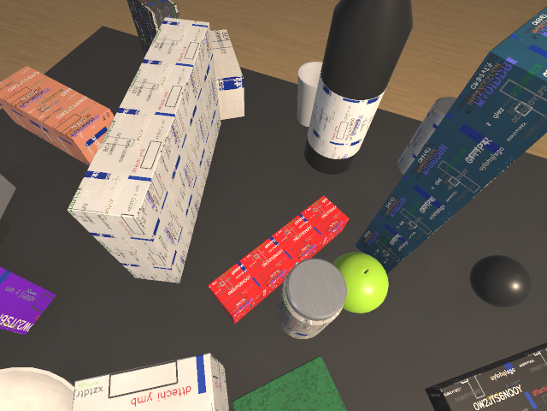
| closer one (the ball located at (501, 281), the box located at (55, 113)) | the ball |
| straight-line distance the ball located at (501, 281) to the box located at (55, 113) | 64 centimetres |
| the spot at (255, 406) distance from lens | 33 centimetres |
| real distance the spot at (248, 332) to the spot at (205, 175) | 24 centimetres |
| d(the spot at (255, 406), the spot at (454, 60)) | 252 centimetres |
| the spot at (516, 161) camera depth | 56 centimetres |
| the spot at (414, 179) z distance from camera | 30 centimetres |
